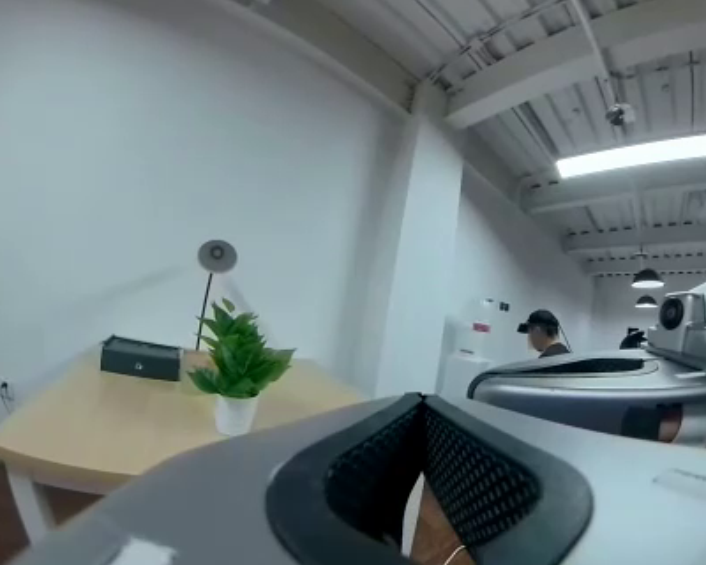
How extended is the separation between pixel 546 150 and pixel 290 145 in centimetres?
239.1

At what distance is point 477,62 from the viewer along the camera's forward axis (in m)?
1.434

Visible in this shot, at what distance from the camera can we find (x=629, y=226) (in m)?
2.830

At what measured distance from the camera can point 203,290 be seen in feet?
4.056

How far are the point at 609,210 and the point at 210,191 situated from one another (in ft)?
15.217

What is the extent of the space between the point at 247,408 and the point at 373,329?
108.4 cm

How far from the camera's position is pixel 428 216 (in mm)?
1674

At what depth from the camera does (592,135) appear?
5.286ft

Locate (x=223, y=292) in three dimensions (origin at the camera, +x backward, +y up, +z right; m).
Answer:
(-1.282, -0.048, -0.629)

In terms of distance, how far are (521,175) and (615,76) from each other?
5.590 feet

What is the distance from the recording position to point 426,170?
1.666 meters

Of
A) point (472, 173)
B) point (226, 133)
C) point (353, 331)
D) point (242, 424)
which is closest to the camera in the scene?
point (242, 424)

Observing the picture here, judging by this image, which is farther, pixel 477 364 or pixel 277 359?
pixel 477 364

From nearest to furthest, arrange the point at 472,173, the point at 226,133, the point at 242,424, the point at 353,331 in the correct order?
the point at 242,424
the point at 226,133
the point at 353,331
the point at 472,173

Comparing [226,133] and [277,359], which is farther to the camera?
[226,133]

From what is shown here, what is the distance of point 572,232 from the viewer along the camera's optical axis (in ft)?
12.164

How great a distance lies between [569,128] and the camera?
5.483ft

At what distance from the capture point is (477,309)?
1.851 meters

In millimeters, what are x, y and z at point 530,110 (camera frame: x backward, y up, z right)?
(-1684, 1497, 1437)

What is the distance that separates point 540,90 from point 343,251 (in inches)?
64.02

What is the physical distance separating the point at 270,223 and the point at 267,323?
0.518 meters

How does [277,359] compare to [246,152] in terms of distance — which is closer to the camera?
[277,359]

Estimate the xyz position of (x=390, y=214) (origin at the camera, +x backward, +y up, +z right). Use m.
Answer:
(-1.677, 0.441, 0.236)
